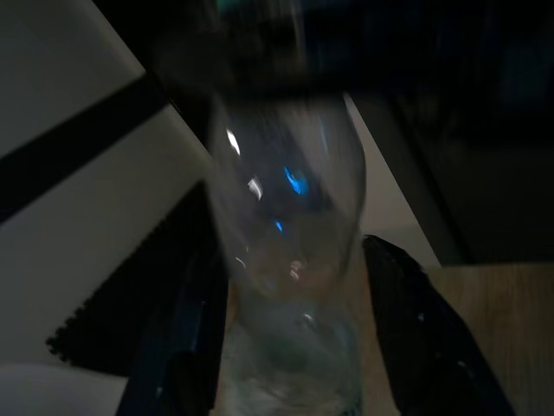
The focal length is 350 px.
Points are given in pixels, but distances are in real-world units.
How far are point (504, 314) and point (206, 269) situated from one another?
1.004ft

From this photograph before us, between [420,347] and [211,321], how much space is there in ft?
0.147

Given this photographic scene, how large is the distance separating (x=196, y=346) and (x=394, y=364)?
0.052m

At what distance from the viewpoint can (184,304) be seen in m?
0.073

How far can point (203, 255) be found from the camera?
0.089 metres

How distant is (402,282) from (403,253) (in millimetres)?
13

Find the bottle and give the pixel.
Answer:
(291,259)

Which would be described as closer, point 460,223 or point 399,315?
point 399,315

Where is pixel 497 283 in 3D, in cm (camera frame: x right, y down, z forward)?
(20.0, 7.3, 32.0)

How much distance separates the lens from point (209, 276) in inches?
3.19

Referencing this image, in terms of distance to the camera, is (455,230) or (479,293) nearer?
(479,293)

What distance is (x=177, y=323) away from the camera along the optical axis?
2.72 inches

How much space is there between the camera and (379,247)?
9.9 centimetres

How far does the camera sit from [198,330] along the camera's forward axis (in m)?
0.069

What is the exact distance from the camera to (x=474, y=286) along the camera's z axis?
1.084 ft

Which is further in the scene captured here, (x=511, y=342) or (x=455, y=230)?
(x=455, y=230)

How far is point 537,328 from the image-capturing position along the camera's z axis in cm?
27.1

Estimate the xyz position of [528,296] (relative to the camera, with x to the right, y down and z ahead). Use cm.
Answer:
(21.0, 7.9, 29.4)
